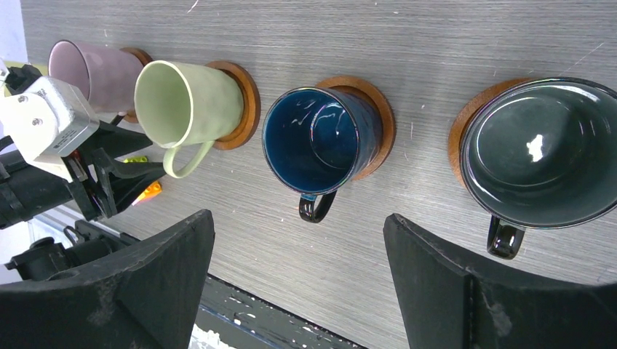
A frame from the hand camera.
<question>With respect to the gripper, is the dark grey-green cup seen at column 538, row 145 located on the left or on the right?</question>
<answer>Right.</answer>
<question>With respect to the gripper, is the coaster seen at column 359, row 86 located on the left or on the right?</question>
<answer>Right.</answer>
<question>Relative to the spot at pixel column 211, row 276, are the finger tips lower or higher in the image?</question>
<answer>Higher.</answer>
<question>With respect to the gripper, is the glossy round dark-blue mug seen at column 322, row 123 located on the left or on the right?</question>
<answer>Right.</answer>
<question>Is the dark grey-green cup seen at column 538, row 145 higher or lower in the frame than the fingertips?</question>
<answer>Higher.</answer>
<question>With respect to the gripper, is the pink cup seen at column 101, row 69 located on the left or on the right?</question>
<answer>Left.</answer>
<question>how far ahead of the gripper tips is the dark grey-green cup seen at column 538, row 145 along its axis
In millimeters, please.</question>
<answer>101 mm.</answer>
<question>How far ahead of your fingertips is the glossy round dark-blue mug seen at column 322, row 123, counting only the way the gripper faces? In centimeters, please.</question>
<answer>17.7 cm.</answer>
